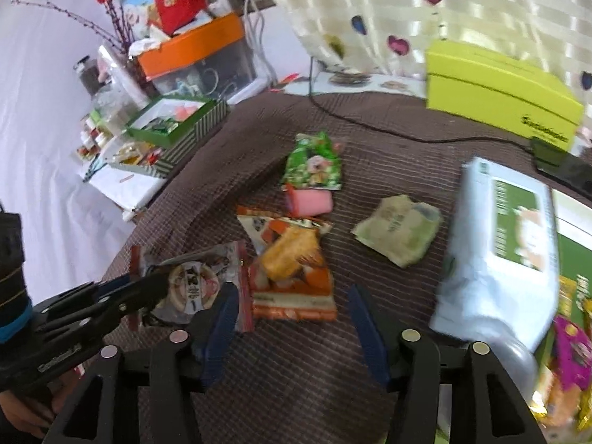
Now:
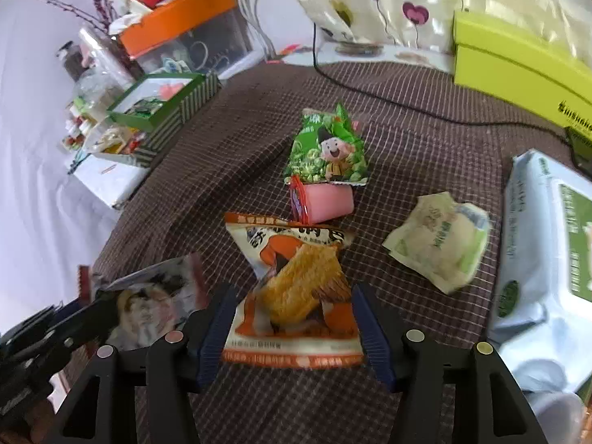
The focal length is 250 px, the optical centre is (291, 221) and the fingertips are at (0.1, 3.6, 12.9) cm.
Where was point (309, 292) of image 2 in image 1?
[295, 258]
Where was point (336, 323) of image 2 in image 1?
[315, 282]
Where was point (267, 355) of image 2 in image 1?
[264, 307]
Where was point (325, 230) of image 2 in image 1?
[308, 220]
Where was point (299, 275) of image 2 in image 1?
[288, 246]
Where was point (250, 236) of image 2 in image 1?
[255, 223]
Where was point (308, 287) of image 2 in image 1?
[294, 255]
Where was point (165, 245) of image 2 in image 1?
[186, 236]
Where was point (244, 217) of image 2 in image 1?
[251, 211]
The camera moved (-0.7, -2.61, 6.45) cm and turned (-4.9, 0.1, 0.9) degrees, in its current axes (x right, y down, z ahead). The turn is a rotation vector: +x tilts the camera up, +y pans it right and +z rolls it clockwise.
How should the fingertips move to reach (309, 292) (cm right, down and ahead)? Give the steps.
Same point in image 1: (295, 258)
Lens distortion: small
With the camera's turn undone = (295, 258) rotated by (4.9, -0.1, -0.9) degrees = (295, 236)
Parallax in y = 236 - 292 = -56 px
Pixels from centre = 236 - 221 = 15 px
Depth = (focal length * move down - pixels from centre * move ahead) / parallax = (250 * (-2.61) - 15 * 6.45) / (-56) = (-652.5 - 96.75) / (-56) = -749.25 / (-56) = 13.4 cm
Right of the camera = (x - centre x) * depth / focal length = (309 - 291) * 13.4 / 250 = 1.0 cm
Down from the camera = (y - centre y) * depth / focal length = (292 - 221) * 13.4 / 250 = 3.8 cm
From the fingertips = (right, down, depth) - fingertips = (1.0, 3.8, 13.4) - (0.1, 3.6, 12.9) = (0.9, 0.2, 0.5) cm
Would closing now pinch that exact spot? yes
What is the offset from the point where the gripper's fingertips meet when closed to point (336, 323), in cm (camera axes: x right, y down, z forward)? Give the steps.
Same point in image 1: (315, 282)
Lens distortion: too large to triangulate
Estimated depth ≈ 12.9 cm
Right of the camera ≈ 2.5 cm
Down from the camera ≈ 5.7 cm
From the fingertips = (right, down, depth) - fingertips = (2.5, 5.7, 12.9) - (0.1, 3.6, 12.9) = (2.4, 2.1, 0.0) cm
Would closing now pinch that exact spot? no
